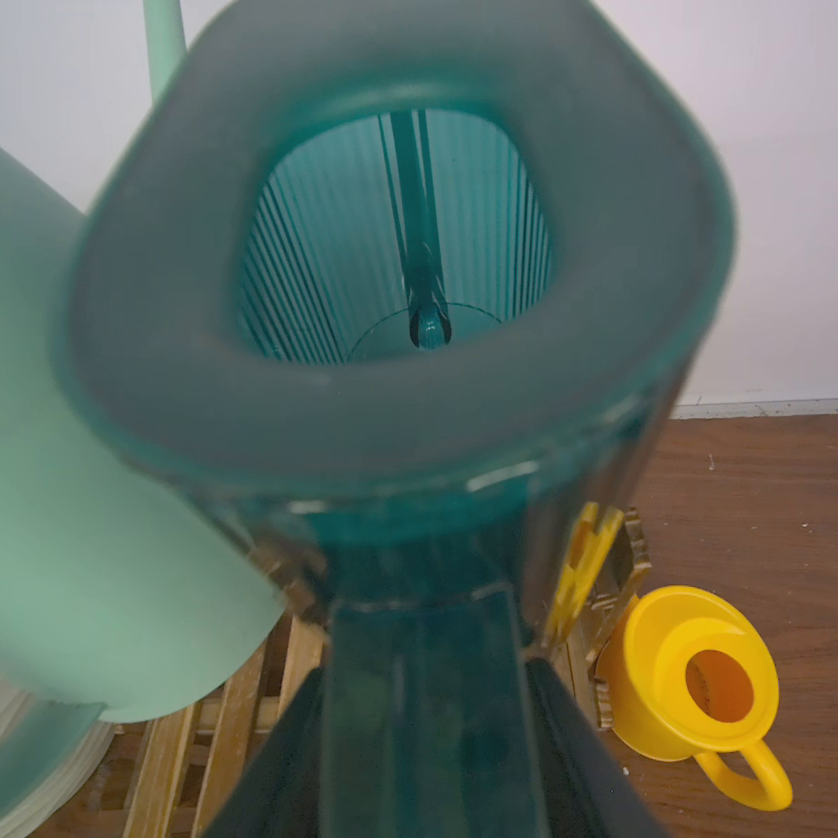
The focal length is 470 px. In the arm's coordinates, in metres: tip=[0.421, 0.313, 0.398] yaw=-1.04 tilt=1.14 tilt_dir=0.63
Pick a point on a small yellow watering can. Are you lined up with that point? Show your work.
Small yellow watering can: at (688, 673)
Spot straight below the gripper: (509, 784)
Gap right in the image ≈ 0.132 m
Gap up in the image ≈ 0.055 m
Image right, in the arm's axes = (cos(yaw), sin(yaw)) = (cos(-1.04), sin(-1.04)) = (0.506, -0.862)
Image up, in the arm's axes = (-sin(yaw), cos(yaw)) = (0.862, 0.506)
Move = gap right × image right + gap up × image up = 0.132 × (0.506, -0.862) + 0.055 × (0.862, 0.506) = (0.114, -0.086) m
Goal = tip + move = (0.421, 0.313) + (0.114, -0.086) = (0.535, 0.227) m
Distance to move = √(0.114² + (-0.086)²) = 0.143 m
Lined up (within 0.02 m)? 0.143 ≥ 0.02, so no
